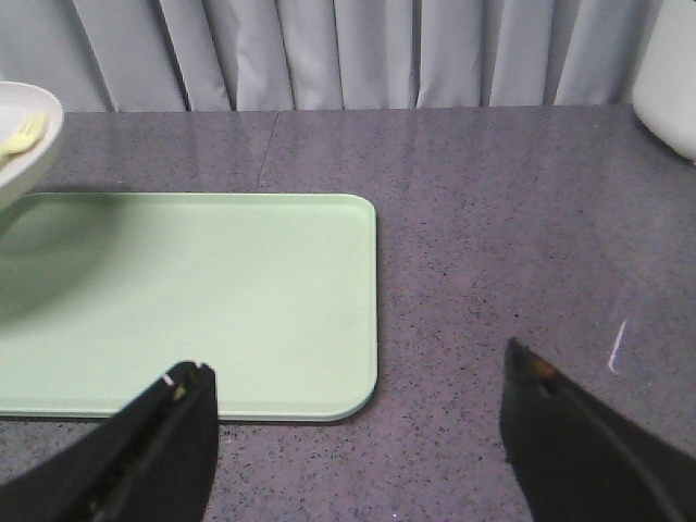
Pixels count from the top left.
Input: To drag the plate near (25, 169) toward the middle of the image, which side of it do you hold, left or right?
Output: right
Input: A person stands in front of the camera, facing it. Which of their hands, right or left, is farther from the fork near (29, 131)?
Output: left
